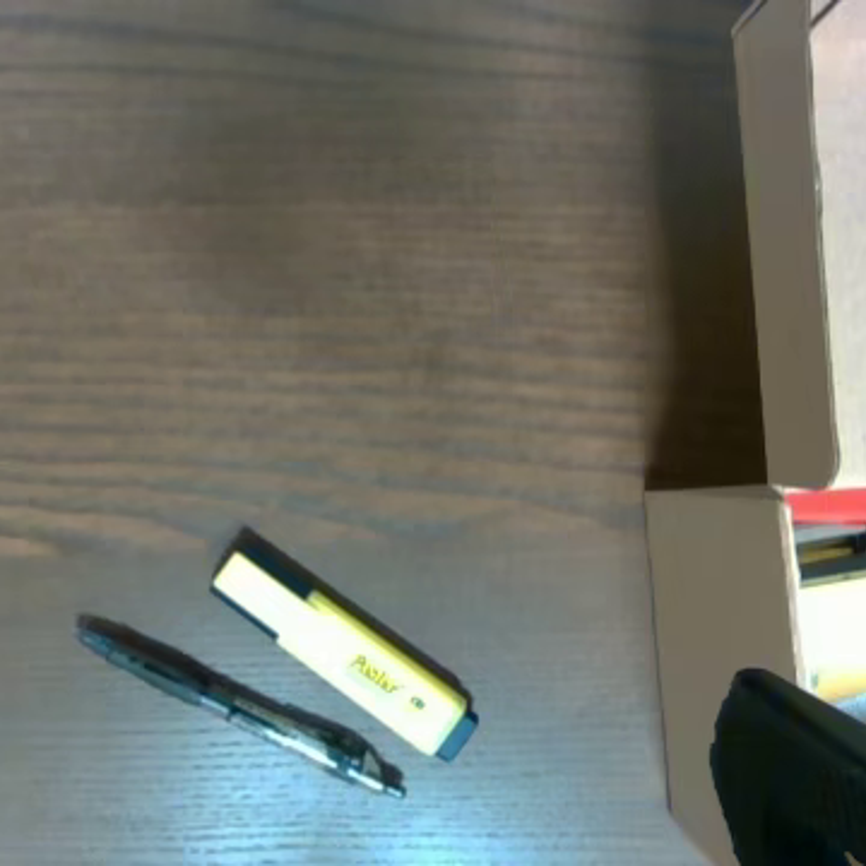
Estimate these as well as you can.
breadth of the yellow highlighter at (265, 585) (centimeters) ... 2.6
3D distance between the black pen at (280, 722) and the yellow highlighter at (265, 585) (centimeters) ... 5.6
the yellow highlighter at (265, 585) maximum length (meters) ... 0.116
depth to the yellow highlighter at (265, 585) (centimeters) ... 30.0
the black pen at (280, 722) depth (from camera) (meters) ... 0.306
